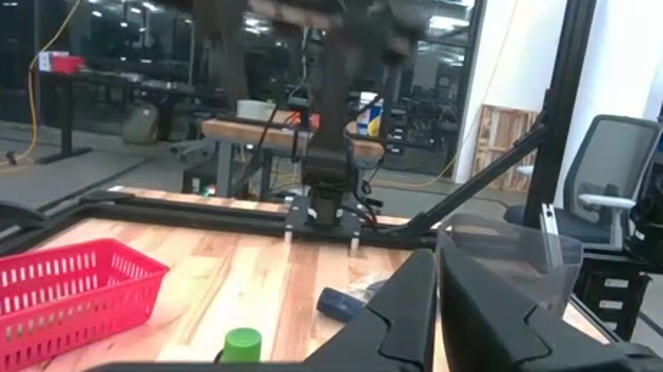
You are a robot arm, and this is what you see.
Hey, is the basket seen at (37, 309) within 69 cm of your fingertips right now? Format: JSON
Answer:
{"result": true}
